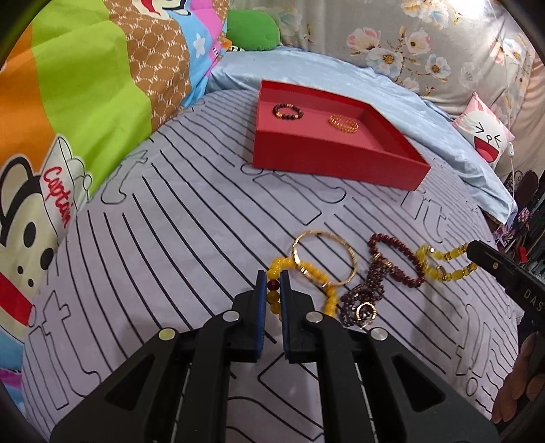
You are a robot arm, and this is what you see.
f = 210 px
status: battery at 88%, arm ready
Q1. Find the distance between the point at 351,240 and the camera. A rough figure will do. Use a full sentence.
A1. In this image, the depth of the point at 351,240 is roughly 19 centimetres.

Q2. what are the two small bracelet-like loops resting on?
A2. the red box

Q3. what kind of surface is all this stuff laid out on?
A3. a striped bed sheet

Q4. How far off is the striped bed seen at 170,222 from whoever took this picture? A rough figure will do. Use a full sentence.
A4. Seen from the camera, the striped bed seen at 170,222 lies at a depth of 17 centimetres.

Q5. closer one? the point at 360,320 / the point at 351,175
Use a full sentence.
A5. When the point at 360,320 and the point at 351,175 are compared by distance to the camera, the closer is the point at 360,320.

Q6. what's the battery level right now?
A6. 88%

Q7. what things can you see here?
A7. a red box, bracelets, beaded strands, pillows, a blanket and a black gripper

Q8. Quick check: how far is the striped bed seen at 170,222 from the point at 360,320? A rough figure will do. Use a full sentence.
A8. The Euclidean distance from the striped bed seen at 170,222 to the point at 360,320 measures 18 centimetres.

